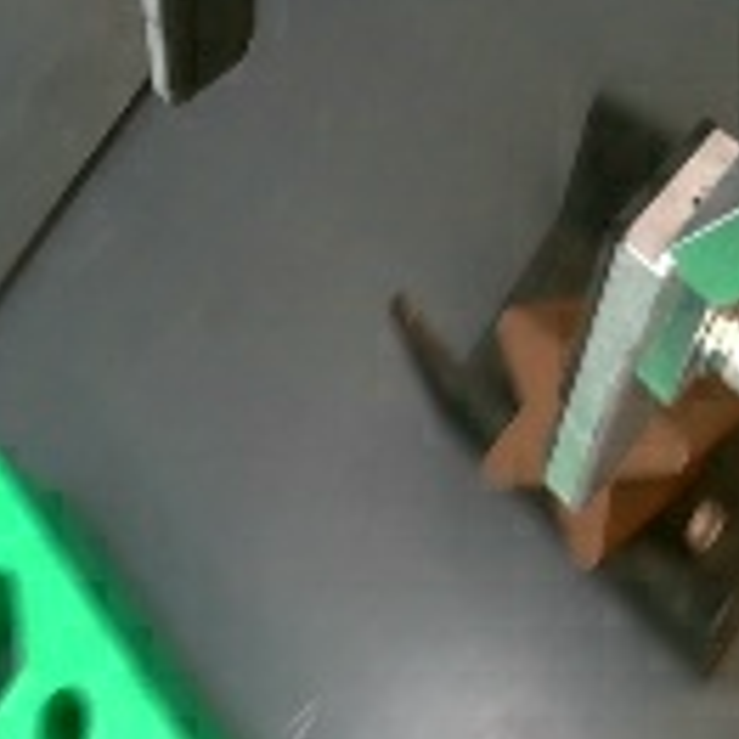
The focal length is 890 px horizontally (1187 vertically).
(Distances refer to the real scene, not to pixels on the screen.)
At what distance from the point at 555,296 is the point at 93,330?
0.214m

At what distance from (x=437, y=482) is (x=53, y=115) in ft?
0.780

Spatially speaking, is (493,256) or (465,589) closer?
(465,589)

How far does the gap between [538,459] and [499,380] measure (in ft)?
0.355

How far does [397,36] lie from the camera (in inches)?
16.27

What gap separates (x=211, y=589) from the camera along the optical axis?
1.171 feet

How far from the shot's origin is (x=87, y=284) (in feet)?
1.387

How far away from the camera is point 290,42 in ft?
1.414

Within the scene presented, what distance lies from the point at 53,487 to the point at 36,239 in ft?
0.333

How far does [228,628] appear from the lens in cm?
34.9

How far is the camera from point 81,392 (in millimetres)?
405

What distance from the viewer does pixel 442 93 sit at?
397 mm

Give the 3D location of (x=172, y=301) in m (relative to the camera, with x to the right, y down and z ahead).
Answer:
(-0.091, -0.023, 0.405)

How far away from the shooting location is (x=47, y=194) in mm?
434

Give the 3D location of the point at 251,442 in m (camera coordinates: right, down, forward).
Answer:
(-0.050, 0.023, 0.372)

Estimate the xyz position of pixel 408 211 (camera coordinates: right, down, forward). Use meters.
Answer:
(0.017, -0.051, 0.383)

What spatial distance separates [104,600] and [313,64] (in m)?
0.211

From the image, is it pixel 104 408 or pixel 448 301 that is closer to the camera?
pixel 448 301

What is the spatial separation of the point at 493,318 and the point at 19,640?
226 mm

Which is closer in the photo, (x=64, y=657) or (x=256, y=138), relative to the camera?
(x=64, y=657)

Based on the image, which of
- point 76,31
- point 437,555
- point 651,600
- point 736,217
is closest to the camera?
point 736,217

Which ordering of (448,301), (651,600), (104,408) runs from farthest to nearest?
1. (104,408)
2. (448,301)
3. (651,600)

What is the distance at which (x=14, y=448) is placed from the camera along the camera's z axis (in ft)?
1.335
